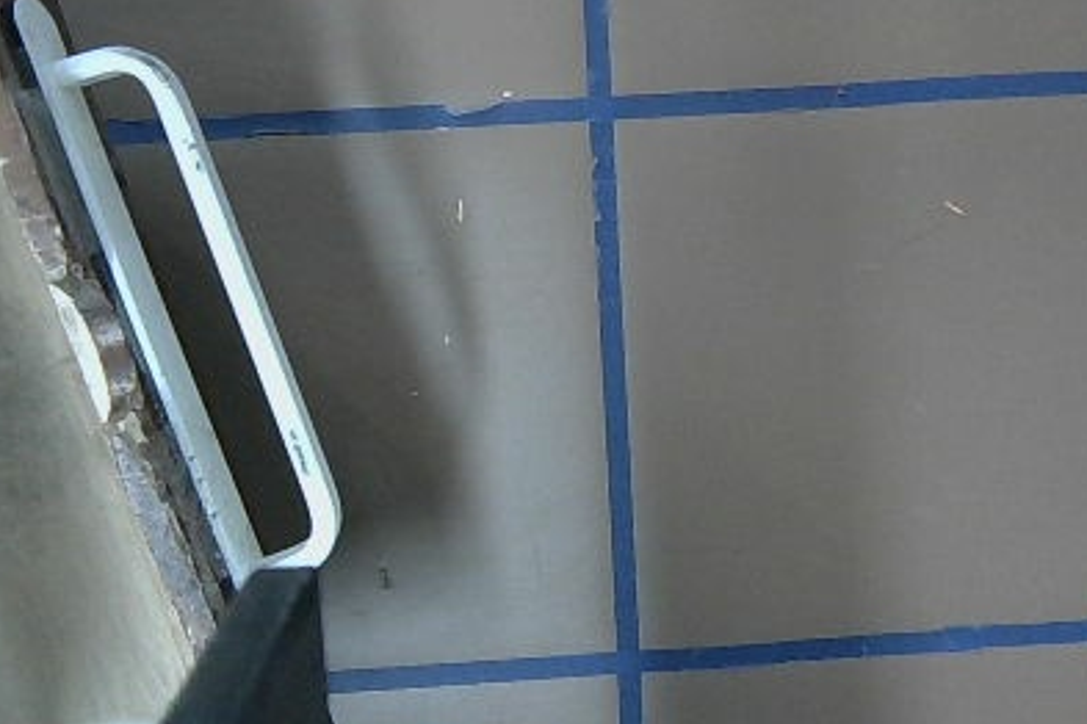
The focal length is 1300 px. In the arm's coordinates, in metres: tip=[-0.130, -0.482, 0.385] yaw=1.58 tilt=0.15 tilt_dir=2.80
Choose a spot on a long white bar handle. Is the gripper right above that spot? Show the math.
Long white bar handle: pixel (62, 75)
Going straight down, the gripper lands at: (619, 318)
Gap right in the picture ≈ -0.159 m
Gap up in the picture ≈ 0.084 m
Picture right, in the arm's axes = (cos(yaw), sin(yaw)) = (cos(1.58), sin(1.58)) = (-0.009, 1.000)
Picture up, in the arm's axes = (-sin(yaw), cos(yaw)) = (-1.000, -0.009)
Move = gap right × picture right + gap up × picture up = -0.159 × (-0.009, 1.000) + 0.084 × (-1.000, -0.009) = (-0.083, -0.160) m
Target = tip + move = (-0.130, -0.482) + (-0.083, -0.160) = (-0.213, -0.642) m
Length of the move = √((-0.083)² + (-0.160)²) = 0.180 m
Lined up (within 0.02 m)? 0.180 ≥ 0.02, so no
